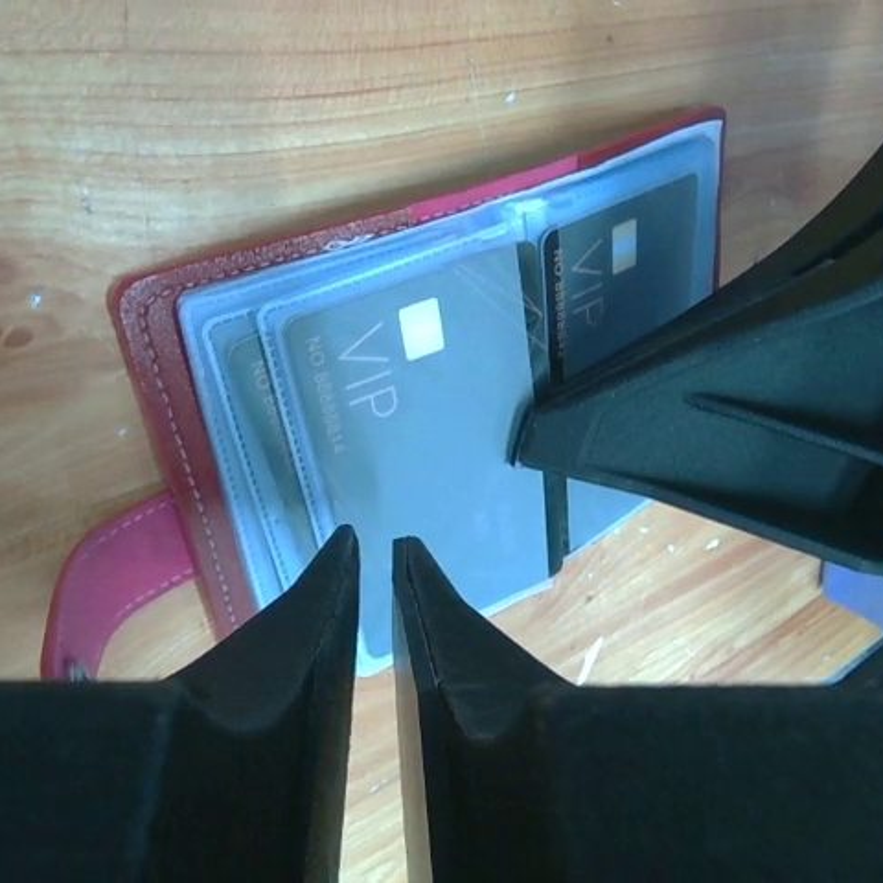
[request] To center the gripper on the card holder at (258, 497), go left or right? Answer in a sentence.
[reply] Horizontally, the card holder at (258, 497) is offset from the gripper to the left.
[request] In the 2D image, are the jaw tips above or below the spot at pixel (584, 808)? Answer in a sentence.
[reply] The jaw tips appear above the spot at pixel (584, 808) in the 2D image.
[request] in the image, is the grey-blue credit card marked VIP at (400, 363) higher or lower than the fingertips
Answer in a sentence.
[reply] In the image, the grey-blue credit card marked VIP at (400, 363) appears higher than the fingertips.
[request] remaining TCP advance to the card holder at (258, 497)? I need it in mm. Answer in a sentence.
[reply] Counting only the direction the gripper points, the card holder at (258, 497) is ahead of the jaw tips by 11 mm.
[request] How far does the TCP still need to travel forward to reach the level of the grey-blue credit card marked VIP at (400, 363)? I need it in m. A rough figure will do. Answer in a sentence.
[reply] Along the gripper's pointing direction, the grey-blue credit card marked VIP at (400, 363) lies ahead of the fingertips by 0.04 m.
